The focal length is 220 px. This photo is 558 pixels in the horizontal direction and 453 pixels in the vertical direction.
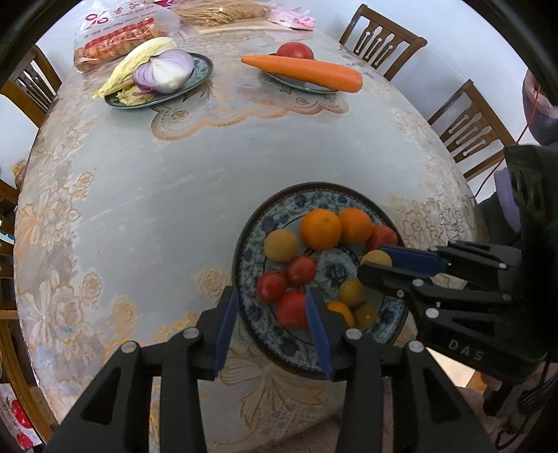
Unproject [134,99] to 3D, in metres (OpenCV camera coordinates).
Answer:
(-0.178, -0.181, 0.194)

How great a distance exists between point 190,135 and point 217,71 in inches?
6.54

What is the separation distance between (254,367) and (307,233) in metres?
0.120

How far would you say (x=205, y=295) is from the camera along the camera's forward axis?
6.55 inches

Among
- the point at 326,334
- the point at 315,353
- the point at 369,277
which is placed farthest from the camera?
the point at 315,353

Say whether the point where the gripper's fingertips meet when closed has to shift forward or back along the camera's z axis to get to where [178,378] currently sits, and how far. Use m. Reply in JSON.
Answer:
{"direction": "back", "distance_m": 0.078}

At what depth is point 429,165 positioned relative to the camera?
0.290m

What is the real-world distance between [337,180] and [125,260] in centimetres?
23.5

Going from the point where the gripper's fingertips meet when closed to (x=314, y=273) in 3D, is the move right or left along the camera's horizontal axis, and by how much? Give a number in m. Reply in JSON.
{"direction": "right", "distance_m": 0.036}

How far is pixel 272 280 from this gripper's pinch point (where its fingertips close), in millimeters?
25

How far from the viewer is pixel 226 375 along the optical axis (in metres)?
0.148

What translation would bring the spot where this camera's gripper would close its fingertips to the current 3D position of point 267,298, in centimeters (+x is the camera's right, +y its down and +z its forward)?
(-0.2, 1.0, 2.3)

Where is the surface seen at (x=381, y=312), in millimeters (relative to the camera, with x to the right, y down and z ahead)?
(109, 73, 179)

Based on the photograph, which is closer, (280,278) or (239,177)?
(280,278)

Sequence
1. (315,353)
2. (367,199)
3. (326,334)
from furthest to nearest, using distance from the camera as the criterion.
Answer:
(367,199)
(315,353)
(326,334)

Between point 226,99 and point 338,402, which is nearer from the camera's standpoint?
point 338,402

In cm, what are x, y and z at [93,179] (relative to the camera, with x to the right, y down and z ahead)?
(-20.2, -6.7, 17.6)

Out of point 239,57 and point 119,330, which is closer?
point 119,330

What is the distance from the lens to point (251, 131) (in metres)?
0.230

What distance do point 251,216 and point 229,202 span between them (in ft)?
0.125

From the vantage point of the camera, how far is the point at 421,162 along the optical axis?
0.938 feet

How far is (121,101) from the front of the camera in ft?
0.615

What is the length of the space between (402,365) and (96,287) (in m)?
0.228

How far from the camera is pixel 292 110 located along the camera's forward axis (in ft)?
0.842

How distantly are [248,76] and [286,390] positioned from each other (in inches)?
16.34

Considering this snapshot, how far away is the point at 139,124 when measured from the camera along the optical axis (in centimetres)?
20.8

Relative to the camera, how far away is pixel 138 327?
0.146 metres
